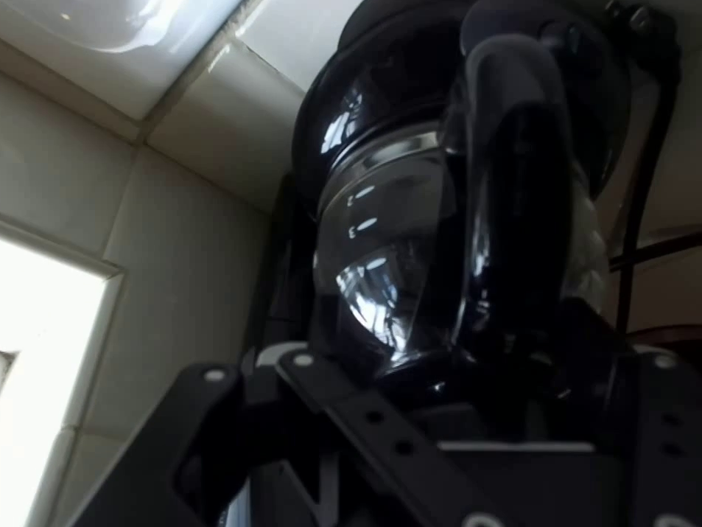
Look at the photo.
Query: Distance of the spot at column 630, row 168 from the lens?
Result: Close to 29.9 cm.
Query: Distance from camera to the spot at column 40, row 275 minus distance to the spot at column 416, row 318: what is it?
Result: 7.5 cm behind.
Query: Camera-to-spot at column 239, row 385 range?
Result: Roughly 11.3 cm from the viewpoint.
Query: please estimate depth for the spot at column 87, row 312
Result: Roughly 24.1 cm.
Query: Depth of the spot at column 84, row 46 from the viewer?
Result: 25.3 cm or so.
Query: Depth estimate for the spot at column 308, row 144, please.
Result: It's about 24.5 cm away.
